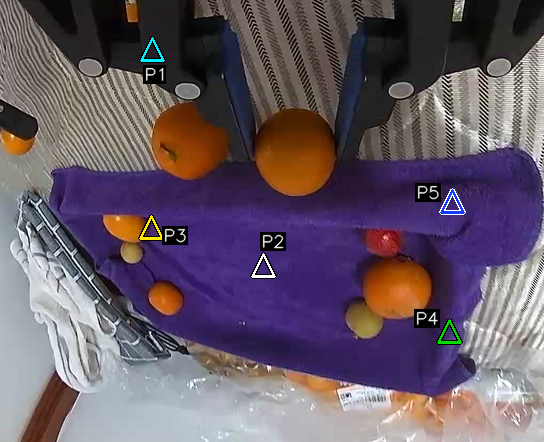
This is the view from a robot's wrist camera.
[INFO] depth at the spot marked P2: 247 millimeters
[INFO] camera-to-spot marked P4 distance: 166 millimeters
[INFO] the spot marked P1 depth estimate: 64 millimeters
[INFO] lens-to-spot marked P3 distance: 276 millimeters
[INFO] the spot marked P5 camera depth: 115 millimeters
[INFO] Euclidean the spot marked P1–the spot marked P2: 198 millimeters
